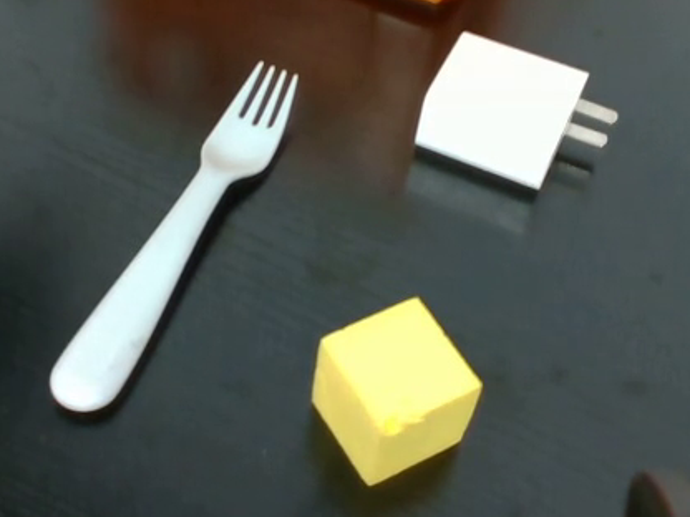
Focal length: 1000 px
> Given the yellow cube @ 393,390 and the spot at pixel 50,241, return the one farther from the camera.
the spot at pixel 50,241
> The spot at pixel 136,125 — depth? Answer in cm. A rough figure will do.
39 cm
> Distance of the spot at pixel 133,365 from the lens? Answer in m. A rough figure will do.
0.32 m
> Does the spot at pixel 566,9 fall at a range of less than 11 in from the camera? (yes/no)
no
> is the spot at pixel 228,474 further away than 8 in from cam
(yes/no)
yes
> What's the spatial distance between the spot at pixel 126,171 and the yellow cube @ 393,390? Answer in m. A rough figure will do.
0.15 m
